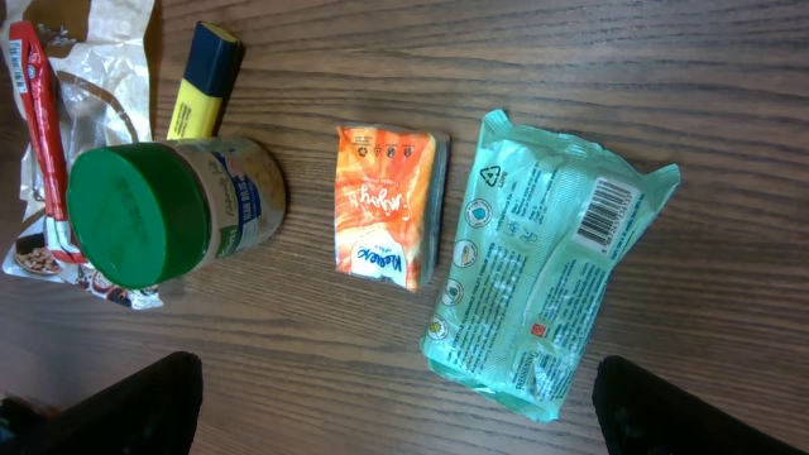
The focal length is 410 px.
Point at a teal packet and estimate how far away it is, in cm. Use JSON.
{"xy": [563, 206], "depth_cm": 16.7}
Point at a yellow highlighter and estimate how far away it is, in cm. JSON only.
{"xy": [215, 56], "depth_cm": 22.1}
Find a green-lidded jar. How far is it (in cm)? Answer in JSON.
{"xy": [178, 201], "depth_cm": 17.6}
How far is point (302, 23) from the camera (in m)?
0.21
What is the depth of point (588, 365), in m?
0.20
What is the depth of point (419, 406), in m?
0.24
